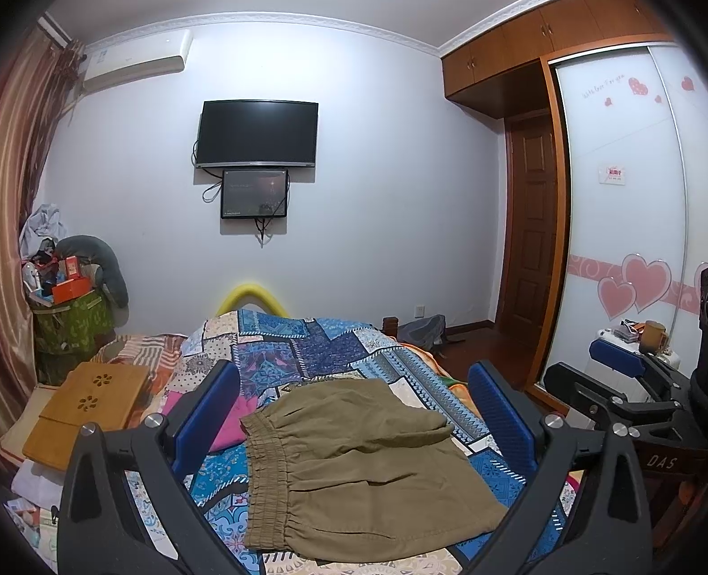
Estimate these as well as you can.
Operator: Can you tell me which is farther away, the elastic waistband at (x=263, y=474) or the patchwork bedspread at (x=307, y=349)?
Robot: patchwork bedspread
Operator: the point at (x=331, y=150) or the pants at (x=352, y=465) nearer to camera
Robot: pants at (x=352, y=465)
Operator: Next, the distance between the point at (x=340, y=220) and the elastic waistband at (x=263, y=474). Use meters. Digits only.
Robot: 1.59
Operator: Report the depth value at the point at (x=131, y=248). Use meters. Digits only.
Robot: 1.28
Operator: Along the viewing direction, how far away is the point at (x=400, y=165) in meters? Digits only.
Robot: 1.80
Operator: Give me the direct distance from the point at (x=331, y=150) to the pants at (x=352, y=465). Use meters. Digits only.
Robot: 1.71
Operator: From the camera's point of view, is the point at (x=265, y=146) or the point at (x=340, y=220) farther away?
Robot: point at (x=340, y=220)
